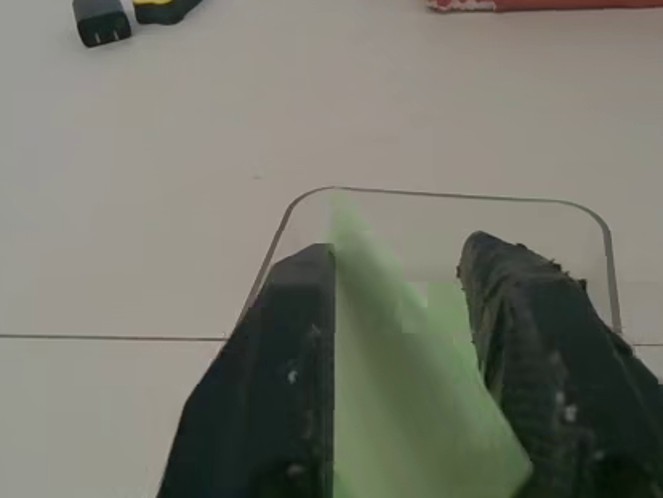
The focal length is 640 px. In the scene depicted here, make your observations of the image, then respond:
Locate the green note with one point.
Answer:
(399, 381)

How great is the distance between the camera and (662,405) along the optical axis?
0.200 feet

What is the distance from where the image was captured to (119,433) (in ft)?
0.721

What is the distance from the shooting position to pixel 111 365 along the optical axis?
0.244 m

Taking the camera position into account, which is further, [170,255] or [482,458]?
[170,255]

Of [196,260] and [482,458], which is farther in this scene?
[196,260]

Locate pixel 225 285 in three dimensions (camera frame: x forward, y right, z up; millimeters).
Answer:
(272, -45, -16)

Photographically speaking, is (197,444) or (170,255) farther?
(170,255)

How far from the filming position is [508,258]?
0.081 meters

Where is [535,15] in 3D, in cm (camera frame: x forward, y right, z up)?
(45.0, 15.0, 17.2)

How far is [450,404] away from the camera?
0.079 m

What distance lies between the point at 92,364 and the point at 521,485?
8.35 inches

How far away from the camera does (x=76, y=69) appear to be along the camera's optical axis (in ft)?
1.516

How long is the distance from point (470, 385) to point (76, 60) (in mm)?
478

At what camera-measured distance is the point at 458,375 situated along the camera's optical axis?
8.0 centimetres

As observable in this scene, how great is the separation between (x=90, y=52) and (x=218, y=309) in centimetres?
31.5

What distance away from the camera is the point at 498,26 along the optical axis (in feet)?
1.455

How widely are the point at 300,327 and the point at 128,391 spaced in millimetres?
184
